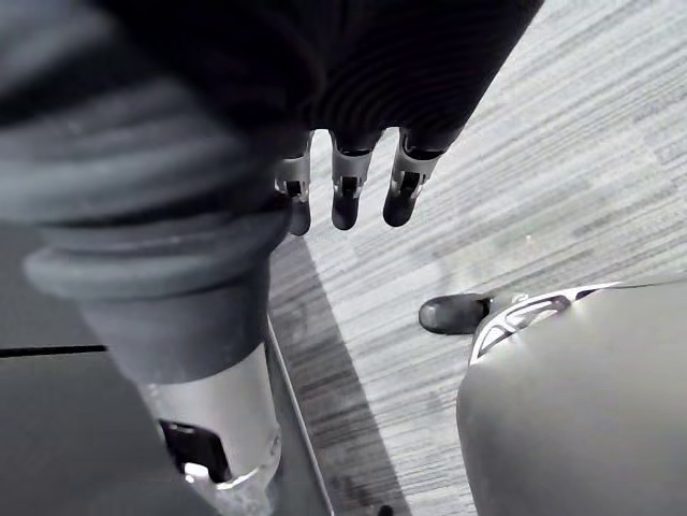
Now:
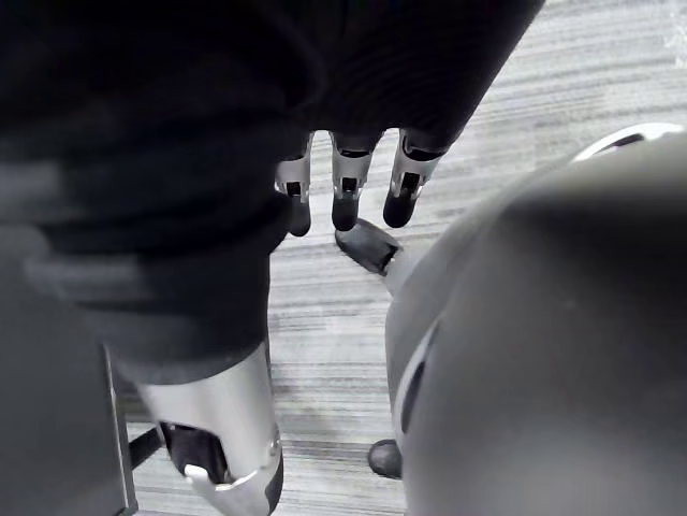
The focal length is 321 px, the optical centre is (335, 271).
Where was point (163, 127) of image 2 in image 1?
on the gripper
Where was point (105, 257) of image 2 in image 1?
on the gripper
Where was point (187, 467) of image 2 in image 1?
on the gripper
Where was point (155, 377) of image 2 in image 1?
on the gripper
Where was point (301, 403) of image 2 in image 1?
hidden
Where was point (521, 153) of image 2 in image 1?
[637, 148]
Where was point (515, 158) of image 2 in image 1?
[634, 154]
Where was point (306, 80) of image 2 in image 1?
on the gripper
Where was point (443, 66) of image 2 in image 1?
on the gripper
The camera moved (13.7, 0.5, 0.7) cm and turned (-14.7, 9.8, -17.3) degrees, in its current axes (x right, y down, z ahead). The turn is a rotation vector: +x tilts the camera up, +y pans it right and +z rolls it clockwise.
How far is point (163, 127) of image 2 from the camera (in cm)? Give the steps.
Same point in image 1: it moves with the camera, so can't triangulate
Estimated depth ≈ 4.2 cm
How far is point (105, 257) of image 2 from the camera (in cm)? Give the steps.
Same point in image 1: it moves with the camera, so can't triangulate
Estimated depth ≈ 4.8 cm
